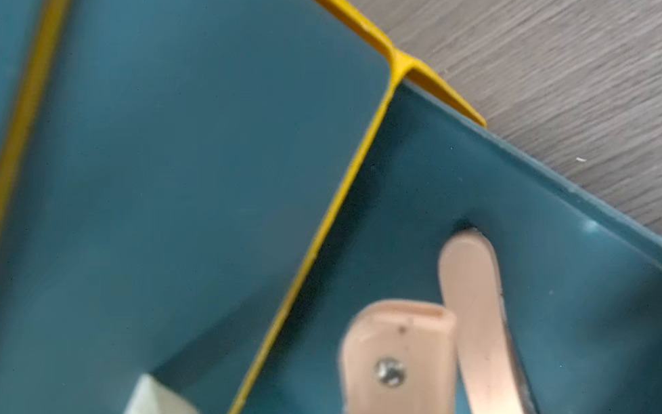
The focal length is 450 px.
[INFO] range to the spot at (376, 114) (cm): 11.3
[INFO] the spot at (527, 356) depth (from camera) (cm): 15.5
[INFO] the spot at (618, 101) vs the spot at (516, 32) nearer: spot at (618, 101)
